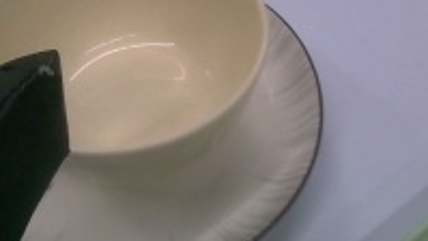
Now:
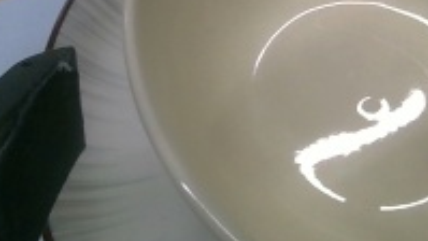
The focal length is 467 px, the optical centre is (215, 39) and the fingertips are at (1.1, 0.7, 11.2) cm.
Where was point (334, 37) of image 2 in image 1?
[114, 73]
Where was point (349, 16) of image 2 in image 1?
[125, 59]
